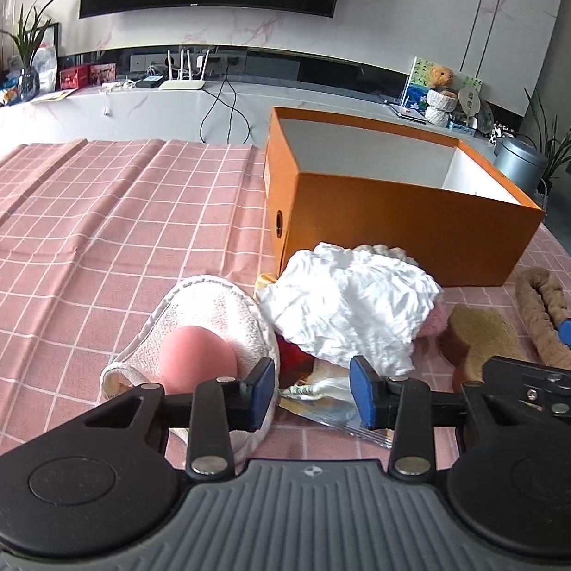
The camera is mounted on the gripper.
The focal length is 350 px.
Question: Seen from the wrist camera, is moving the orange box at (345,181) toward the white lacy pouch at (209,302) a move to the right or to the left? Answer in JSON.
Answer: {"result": "left"}

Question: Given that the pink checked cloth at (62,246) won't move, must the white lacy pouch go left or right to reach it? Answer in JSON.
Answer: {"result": "left"}

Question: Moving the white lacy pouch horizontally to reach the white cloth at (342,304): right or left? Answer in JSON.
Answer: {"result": "right"}

